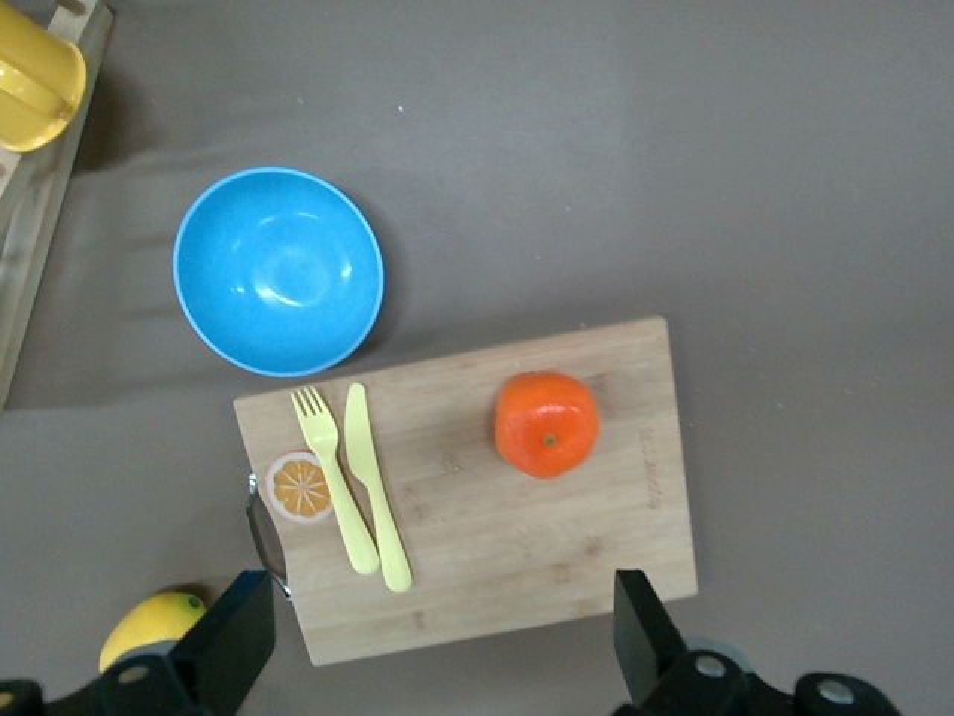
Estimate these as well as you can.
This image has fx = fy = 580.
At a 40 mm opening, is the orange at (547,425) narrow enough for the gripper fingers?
no
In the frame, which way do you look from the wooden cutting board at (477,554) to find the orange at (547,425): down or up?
up
